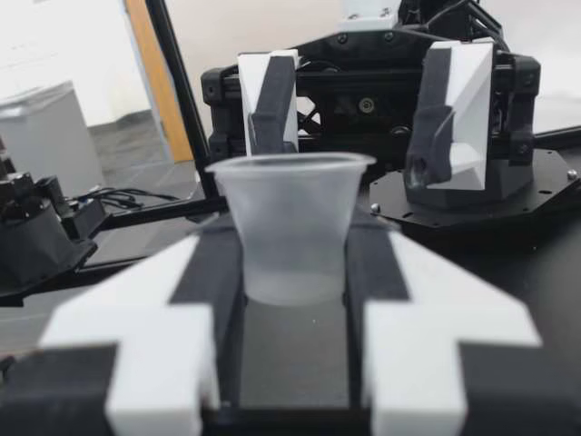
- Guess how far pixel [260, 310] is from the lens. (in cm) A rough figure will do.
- Close to 53 cm.
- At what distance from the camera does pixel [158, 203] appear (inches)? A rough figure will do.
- Around 43 in.
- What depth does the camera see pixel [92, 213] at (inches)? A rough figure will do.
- It's about 37 in away.
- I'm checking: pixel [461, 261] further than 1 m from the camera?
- no
